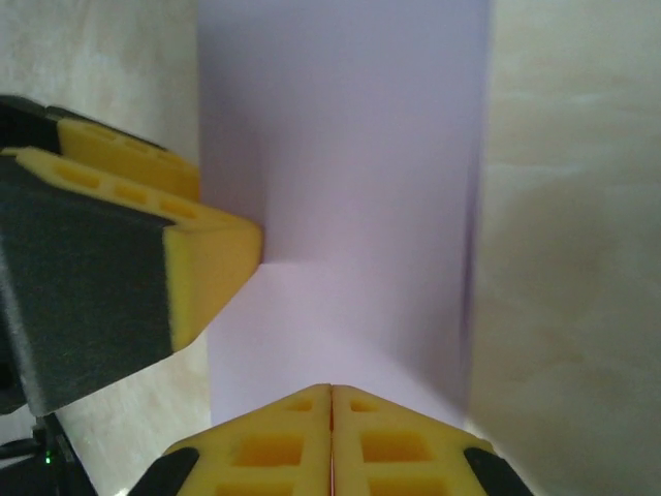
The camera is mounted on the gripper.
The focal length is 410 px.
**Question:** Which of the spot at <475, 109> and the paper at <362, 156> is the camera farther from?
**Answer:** paper at <362, 156>

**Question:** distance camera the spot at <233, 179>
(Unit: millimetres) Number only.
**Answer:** 148

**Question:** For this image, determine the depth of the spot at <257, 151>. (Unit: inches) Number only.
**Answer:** 5.4

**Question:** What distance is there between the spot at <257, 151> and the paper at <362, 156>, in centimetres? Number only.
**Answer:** 4.5

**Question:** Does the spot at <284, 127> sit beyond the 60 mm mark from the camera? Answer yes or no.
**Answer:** yes

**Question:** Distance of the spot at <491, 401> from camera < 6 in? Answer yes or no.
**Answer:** yes

